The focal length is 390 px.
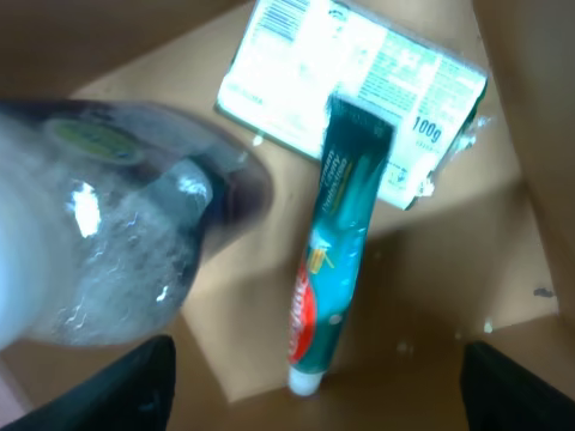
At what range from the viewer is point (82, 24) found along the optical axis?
127 millimetres

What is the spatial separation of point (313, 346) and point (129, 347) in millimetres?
77

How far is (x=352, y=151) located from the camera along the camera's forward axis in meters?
0.121

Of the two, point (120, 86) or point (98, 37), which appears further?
point (120, 86)

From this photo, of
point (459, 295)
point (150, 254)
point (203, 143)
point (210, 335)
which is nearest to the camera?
point (150, 254)

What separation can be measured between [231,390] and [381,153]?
0.545ft

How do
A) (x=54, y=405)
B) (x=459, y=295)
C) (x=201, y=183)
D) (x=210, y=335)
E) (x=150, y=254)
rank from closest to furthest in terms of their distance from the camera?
(x=54, y=405), (x=150, y=254), (x=201, y=183), (x=459, y=295), (x=210, y=335)

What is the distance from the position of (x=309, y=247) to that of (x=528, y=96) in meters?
0.093

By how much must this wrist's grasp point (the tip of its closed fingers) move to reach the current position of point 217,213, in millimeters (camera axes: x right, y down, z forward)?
(-29, -35, 32)

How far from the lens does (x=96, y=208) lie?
86mm

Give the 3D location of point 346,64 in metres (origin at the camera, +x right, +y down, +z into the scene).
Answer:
(0.021, -0.052, 0.133)

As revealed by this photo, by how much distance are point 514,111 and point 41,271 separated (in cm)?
16.0

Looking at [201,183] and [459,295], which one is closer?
[201,183]

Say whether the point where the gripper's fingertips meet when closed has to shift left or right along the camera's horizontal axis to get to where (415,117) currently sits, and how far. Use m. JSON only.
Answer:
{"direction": "right", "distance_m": 0.038}

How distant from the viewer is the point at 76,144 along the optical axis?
98 mm

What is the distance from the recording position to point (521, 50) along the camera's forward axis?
0.394 feet

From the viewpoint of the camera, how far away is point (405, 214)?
0.171 meters

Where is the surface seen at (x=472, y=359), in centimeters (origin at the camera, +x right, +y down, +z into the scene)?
(4.3, 3.3, 8.6)

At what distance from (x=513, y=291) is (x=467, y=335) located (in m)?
0.031

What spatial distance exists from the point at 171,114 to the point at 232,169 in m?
0.037

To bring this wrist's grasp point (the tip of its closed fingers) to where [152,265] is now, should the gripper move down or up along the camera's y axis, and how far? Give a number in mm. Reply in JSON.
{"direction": "up", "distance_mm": 23}

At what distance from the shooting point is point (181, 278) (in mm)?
97

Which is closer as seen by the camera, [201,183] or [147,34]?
[201,183]

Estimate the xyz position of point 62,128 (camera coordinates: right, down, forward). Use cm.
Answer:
(-5.5, -2.2, 10.1)

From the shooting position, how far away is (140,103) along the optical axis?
168 millimetres

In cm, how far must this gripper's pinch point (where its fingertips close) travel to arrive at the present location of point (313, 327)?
6.8

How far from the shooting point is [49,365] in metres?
0.136
